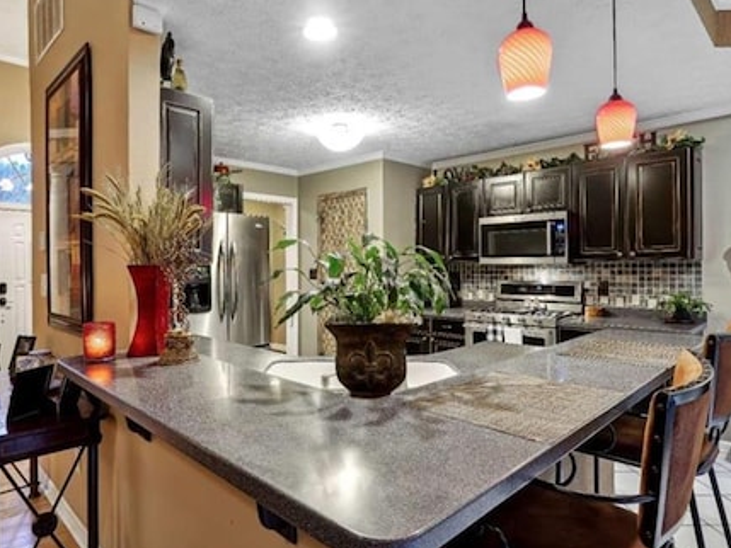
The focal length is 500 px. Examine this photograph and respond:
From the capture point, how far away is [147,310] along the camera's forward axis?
1.85m

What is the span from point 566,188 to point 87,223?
3661 millimetres

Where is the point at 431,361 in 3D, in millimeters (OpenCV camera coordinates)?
(251, 338, 1928)

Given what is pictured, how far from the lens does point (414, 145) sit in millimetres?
4910

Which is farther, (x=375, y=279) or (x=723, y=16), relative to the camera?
(x=723, y=16)

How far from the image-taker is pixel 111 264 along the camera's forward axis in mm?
2159

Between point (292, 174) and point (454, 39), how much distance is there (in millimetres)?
3765

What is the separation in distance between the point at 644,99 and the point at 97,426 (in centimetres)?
396

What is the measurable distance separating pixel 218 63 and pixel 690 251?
3483mm

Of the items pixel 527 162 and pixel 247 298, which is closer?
pixel 247 298

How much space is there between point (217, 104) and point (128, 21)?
5.38 ft

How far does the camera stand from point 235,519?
1.16 metres

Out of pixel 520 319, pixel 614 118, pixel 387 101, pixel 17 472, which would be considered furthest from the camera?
pixel 520 319

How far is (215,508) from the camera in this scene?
124 cm

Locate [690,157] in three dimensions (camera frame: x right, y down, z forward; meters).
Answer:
(2.33, -0.84, 3.75)

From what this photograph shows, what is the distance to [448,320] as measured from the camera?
4767 millimetres

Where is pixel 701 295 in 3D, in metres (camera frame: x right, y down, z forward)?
(2.54, 0.16, 3.94)

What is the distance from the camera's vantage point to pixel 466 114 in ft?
13.0

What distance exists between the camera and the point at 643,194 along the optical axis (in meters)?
3.94

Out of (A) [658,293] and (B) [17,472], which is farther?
(A) [658,293]

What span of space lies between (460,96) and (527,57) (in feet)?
6.22

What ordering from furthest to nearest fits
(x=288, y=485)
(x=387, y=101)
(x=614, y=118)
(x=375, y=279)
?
(x=387, y=101), (x=614, y=118), (x=375, y=279), (x=288, y=485)

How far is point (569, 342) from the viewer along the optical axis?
2.33 meters
